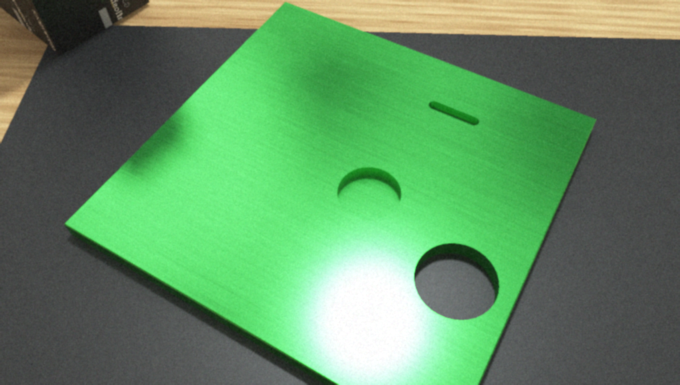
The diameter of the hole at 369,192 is 2.7 cm.
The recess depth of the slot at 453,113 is 0.4 cm.
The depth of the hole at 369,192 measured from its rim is 0.6 cm.
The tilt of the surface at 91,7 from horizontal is 90 deg.
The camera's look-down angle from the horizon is 55 deg.
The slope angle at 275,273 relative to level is 0 deg.
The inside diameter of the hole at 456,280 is 3.3 cm.
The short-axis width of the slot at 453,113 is 0.5 cm.
